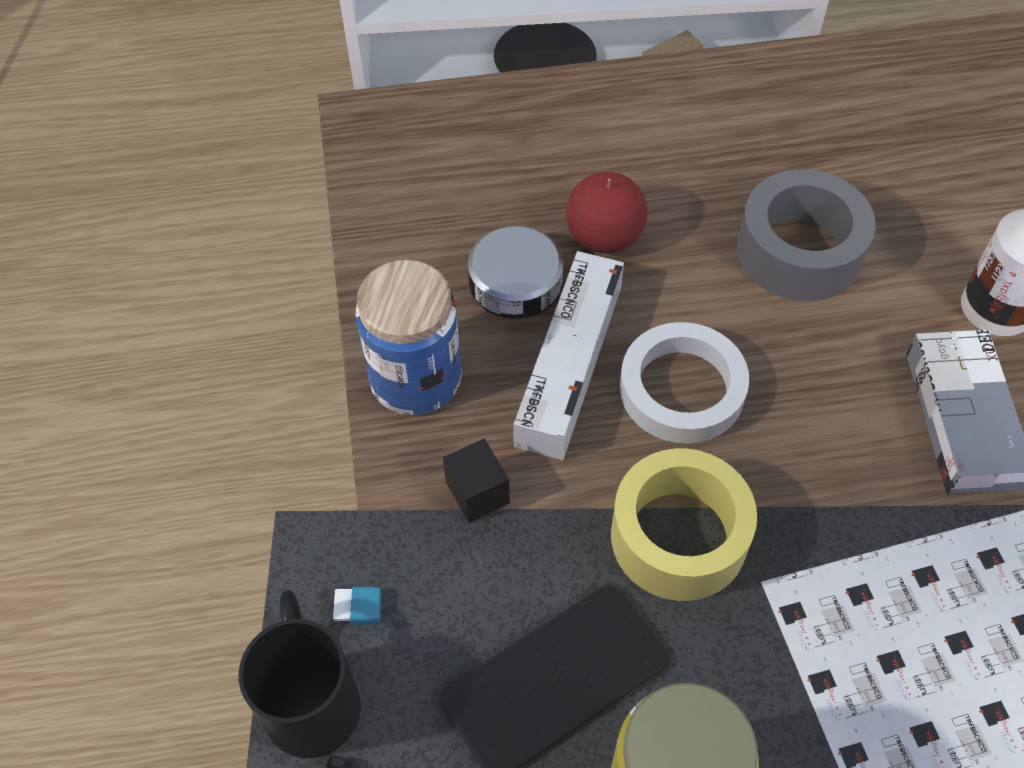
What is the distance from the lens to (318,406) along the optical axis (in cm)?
200.8

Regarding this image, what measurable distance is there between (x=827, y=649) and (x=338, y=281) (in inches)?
20.84

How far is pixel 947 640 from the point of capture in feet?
2.907

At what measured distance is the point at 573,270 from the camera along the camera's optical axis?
3.376 ft

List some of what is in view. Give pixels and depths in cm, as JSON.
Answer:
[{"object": "box", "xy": [568, 356], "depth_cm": 98.1}, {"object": "block", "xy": [476, 480], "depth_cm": 91.3}]

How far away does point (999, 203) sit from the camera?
1.116 meters

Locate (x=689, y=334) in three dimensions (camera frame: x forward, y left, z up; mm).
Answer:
(1010, -153, 43)

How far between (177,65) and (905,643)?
2054 mm

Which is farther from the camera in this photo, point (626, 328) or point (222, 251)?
point (222, 251)

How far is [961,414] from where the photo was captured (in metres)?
0.954

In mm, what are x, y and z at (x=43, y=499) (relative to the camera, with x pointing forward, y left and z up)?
(1918, 766, -189)

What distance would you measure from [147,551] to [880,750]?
52.26 inches

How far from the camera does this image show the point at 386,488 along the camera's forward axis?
37.80 inches

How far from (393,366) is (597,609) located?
24.7cm

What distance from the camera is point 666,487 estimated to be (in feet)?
3.090

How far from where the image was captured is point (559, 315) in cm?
100.3

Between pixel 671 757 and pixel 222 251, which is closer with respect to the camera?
pixel 671 757

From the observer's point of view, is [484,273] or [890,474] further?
[484,273]
